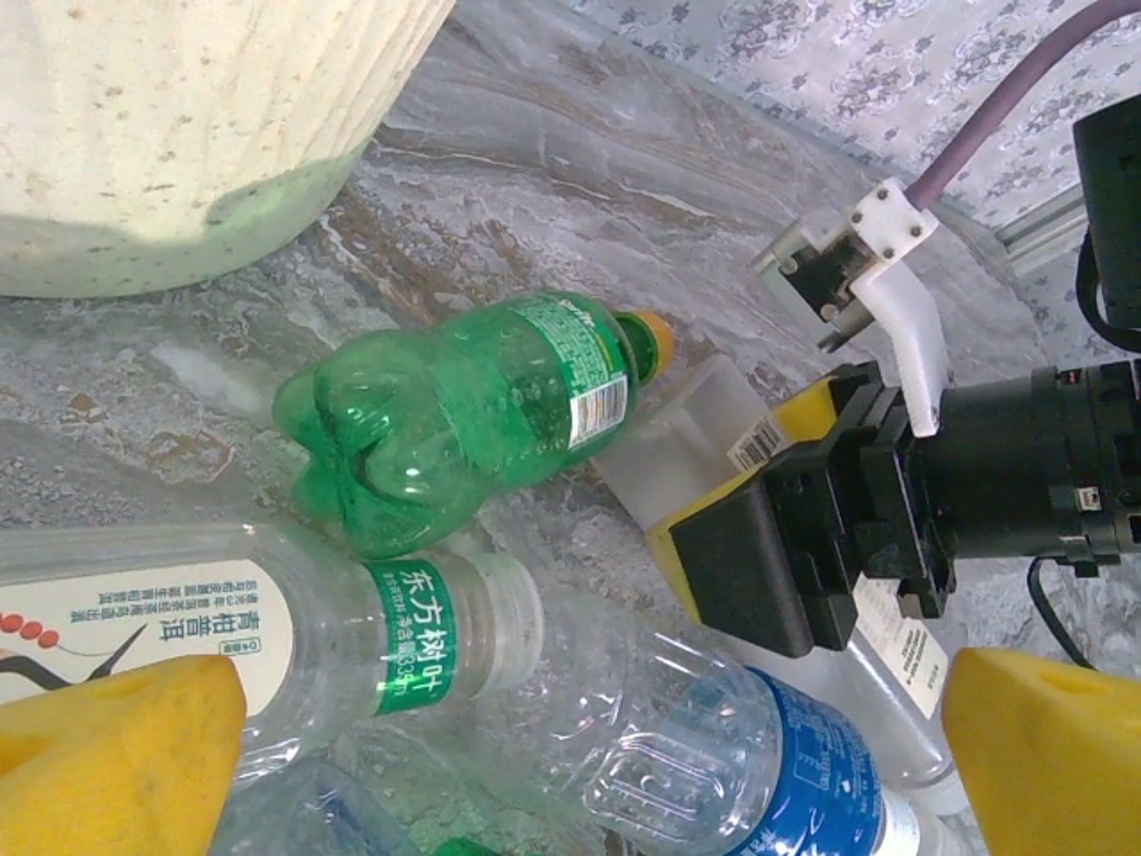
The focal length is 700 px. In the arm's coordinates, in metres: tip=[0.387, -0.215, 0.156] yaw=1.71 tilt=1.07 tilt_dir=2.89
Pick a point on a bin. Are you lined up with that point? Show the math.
Bin: pixel (179, 107)
Going straight down, the gripper lands at: (356, 740)
Error right in the picture ~ -0.073 m
Error up in the picture ~ 0.114 m
Picture right, in the arm's axes = (cos(yaw), sin(yaw)) = (cos(1.71), sin(1.71)) = (-0.139, 0.990)
Picture up, in the arm's axes = (-sin(yaw), cos(yaw)) = (-0.990, -0.139)
Move = error right * picture right + error up * picture up = -0.073 * (-0.139, 0.990) + 0.114 * (-0.990, -0.139) = (-0.103, -0.088) m
Target = tip + move = (0.387, -0.215) + (-0.103, -0.088) = (0.284, -0.303) m
Distance to move = sqrt((-0.103)**2 + (-0.088)**2) = 0.135 m
Lined up (within 0.02 m)? 0.135 >= 0.02, so no
